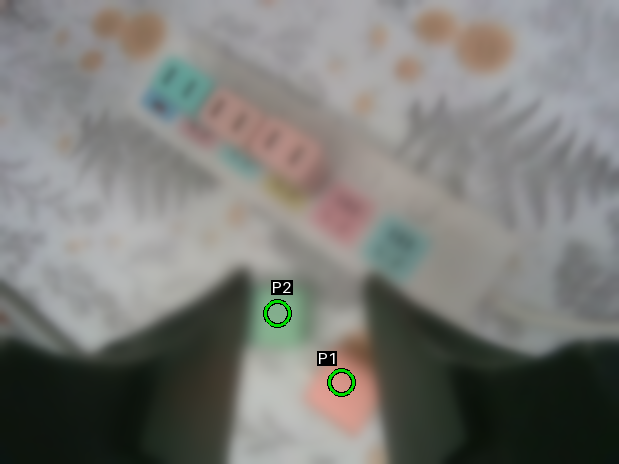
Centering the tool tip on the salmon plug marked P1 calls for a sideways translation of 2 cm to the right.
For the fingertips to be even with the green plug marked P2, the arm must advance 4 cm.
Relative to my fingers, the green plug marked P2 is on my left.
